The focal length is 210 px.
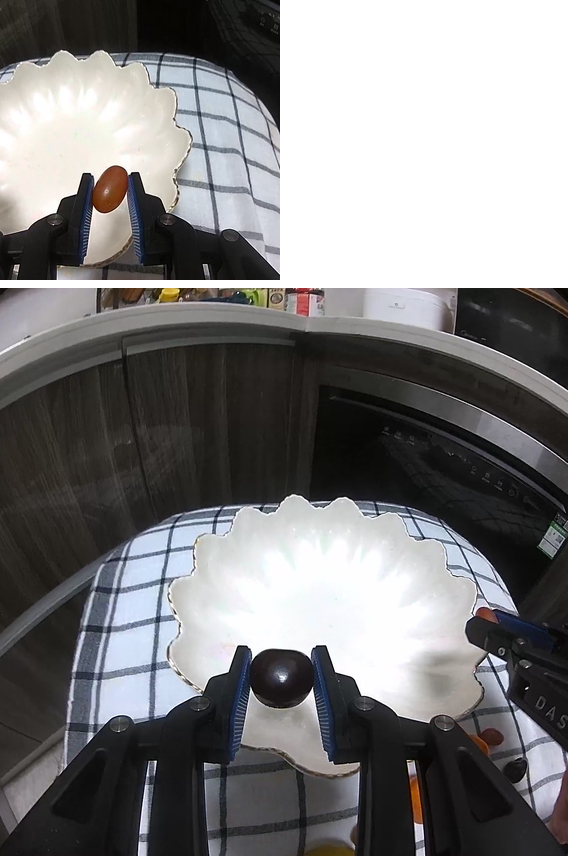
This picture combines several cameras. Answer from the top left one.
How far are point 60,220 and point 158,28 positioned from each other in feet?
1.86

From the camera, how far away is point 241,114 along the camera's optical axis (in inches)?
11.47

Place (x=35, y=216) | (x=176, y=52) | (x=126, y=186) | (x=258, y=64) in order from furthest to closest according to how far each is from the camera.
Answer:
(x=176, y=52)
(x=258, y=64)
(x=35, y=216)
(x=126, y=186)

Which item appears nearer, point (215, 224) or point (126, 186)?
point (126, 186)

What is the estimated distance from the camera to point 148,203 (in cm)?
9.7

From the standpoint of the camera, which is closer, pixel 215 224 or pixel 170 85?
pixel 215 224

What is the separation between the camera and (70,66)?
0.933 feet

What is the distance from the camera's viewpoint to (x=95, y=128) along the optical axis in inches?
10.99

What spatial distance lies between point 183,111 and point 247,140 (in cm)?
10.2

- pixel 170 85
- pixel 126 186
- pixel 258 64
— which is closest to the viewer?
pixel 126 186

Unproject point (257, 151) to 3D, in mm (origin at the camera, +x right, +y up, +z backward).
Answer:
(160, -18, -258)

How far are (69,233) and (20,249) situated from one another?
2.1cm

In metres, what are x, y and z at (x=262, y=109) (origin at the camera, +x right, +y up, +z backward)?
(0.204, 0.044, -0.307)

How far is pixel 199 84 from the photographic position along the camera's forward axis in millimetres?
331

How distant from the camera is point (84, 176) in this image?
115 mm

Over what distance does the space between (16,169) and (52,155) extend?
0.05 m

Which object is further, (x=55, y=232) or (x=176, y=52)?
(x=176, y=52)

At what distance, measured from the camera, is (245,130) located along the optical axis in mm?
277

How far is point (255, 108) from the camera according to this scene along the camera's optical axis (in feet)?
0.98

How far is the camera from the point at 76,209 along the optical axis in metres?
0.09

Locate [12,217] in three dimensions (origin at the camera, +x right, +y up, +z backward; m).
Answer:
(-0.139, -0.092, -0.197)

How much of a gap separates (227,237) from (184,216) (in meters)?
0.15
